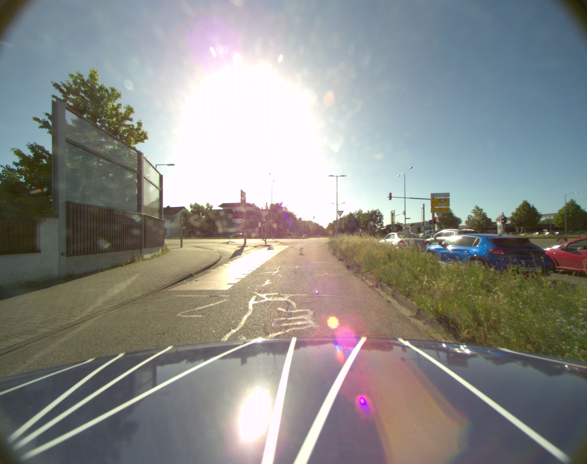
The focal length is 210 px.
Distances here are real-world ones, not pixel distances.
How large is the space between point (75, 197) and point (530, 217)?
86.0 metres

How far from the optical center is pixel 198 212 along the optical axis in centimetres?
5805

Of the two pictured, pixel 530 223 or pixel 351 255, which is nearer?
pixel 351 255

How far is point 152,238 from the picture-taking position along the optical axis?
38.9 ft

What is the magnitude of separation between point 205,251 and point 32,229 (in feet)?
36.6

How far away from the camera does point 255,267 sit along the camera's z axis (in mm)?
9951

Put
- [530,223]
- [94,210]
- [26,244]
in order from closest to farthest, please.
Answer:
[26,244], [94,210], [530,223]

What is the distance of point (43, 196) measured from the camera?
24.3 feet

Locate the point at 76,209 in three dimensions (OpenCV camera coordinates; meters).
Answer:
(-7.27, -0.83, 6.87)

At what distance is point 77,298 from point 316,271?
7.32 m

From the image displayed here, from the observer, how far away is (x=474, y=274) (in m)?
4.78

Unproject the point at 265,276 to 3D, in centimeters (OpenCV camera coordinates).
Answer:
(-111, 160, 786)

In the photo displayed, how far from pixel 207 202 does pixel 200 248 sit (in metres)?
45.3

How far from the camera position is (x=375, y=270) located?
22.5 ft

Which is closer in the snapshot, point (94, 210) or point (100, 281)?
point (100, 281)

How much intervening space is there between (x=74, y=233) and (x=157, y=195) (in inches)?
283

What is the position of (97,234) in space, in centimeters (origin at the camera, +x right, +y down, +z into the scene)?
(-734, 0, 770)

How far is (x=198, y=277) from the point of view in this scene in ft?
27.0

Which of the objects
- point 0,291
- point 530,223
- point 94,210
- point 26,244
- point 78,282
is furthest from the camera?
point 530,223

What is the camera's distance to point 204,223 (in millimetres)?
62073

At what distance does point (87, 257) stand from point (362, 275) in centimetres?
959

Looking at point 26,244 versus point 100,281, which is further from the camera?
point 100,281

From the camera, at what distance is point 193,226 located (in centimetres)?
5849
